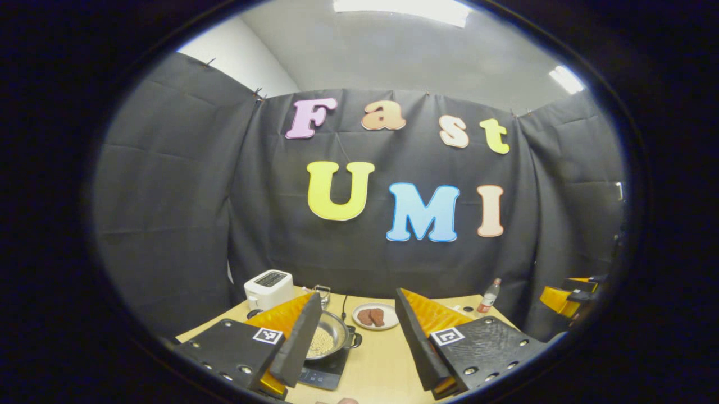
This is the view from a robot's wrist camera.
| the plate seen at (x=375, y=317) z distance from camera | 59.9 centimetres. |
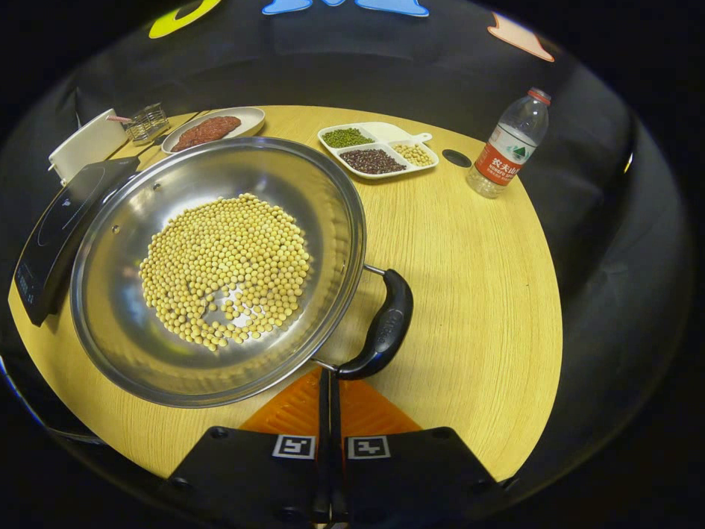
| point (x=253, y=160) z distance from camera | 21.9 centimetres. |
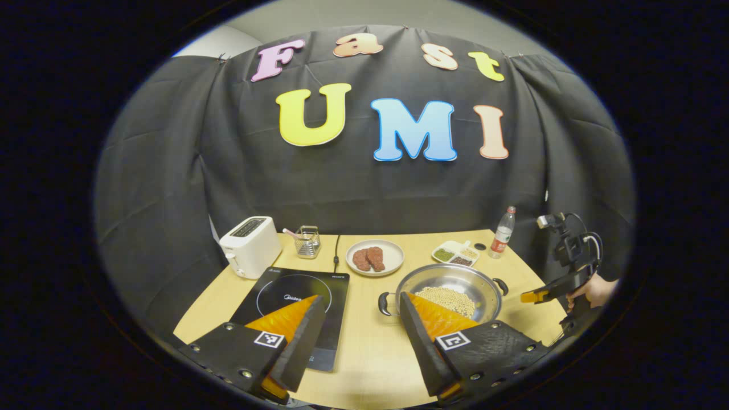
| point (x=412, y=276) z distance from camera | 46.8 centimetres. |
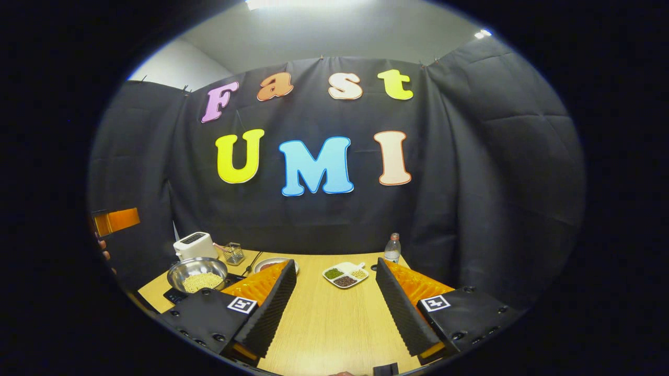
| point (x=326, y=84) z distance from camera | 75.7 centimetres. |
